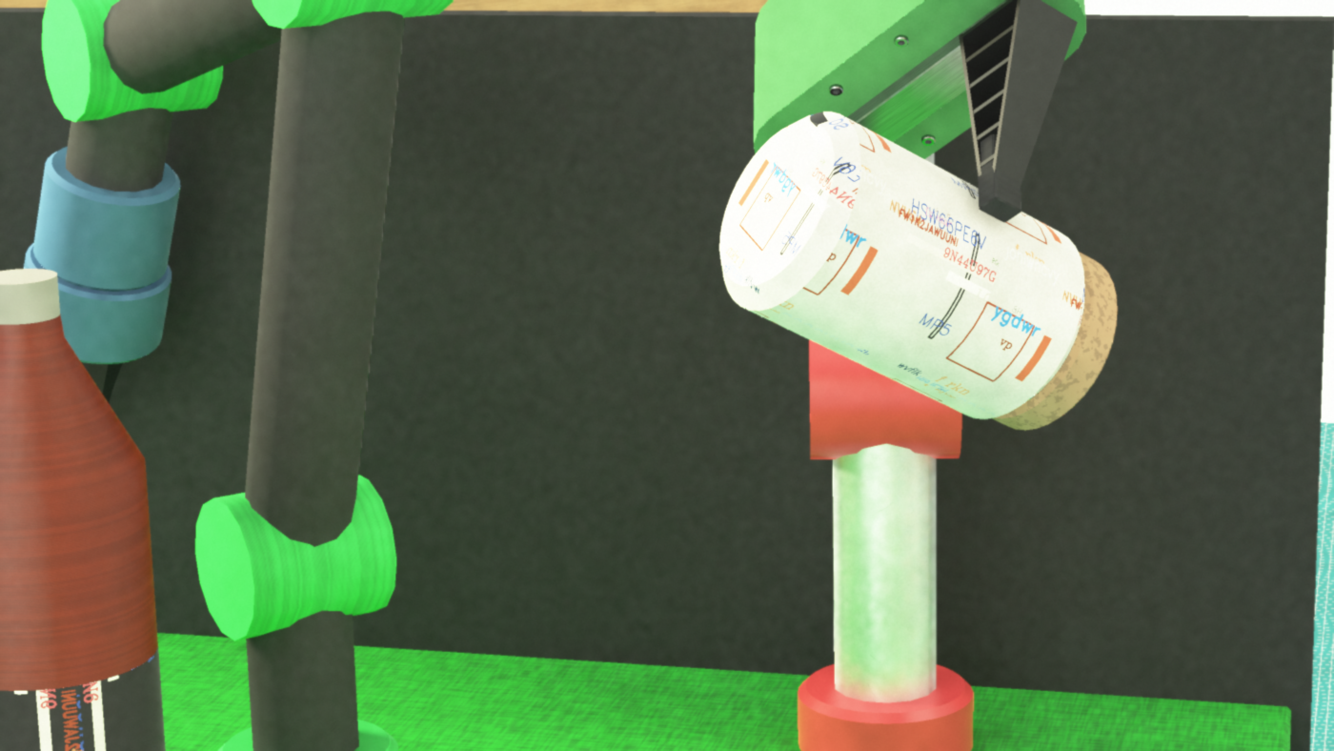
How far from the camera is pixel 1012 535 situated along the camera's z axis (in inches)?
59.21

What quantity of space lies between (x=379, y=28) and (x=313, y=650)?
312mm

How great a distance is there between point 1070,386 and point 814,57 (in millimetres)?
150

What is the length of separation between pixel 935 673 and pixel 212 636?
1.486ft

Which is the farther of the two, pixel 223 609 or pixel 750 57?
pixel 750 57

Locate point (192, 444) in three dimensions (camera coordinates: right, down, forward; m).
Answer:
(-0.271, 0.039, 1.613)

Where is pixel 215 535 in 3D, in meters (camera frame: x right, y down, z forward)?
(-0.212, 0.075, 1.331)

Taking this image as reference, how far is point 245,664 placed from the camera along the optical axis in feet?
5.218

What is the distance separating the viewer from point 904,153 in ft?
2.993

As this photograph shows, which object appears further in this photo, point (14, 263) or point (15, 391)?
point (14, 263)

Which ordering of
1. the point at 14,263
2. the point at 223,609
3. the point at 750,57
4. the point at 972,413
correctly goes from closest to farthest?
the point at 972,413
the point at 223,609
the point at 750,57
the point at 14,263

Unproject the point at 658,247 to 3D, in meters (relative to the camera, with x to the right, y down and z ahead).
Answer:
(-0.004, -0.069, 1.515)

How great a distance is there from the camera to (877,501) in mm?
1385

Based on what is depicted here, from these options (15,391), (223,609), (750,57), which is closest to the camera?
(15,391)

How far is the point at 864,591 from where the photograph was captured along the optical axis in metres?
1.398

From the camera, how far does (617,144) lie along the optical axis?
1507 millimetres

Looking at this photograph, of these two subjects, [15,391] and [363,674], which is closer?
[15,391]

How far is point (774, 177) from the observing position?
0.917 metres

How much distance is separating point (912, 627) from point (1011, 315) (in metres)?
0.505

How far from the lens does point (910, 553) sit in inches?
54.84

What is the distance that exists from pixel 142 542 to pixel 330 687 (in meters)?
0.235

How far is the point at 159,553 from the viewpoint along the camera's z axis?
163.4 cm

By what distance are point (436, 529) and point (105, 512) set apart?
0.493 meters
